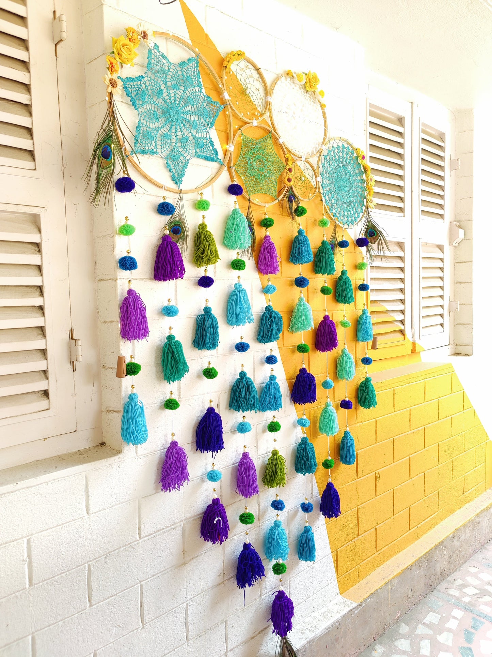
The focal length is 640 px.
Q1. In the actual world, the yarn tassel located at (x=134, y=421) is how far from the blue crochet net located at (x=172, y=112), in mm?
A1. 673 millimetres.

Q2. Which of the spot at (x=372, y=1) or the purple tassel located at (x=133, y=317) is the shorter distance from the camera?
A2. The purple tassel located at (x=133, y=317).

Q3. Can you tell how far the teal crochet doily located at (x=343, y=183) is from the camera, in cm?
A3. 183.1 centimetres.

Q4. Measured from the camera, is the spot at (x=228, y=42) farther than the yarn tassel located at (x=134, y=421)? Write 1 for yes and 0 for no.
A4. 1

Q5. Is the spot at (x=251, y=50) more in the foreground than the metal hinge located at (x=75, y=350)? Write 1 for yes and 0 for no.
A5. 0

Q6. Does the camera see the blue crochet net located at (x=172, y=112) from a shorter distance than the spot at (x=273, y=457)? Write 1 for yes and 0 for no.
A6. 1

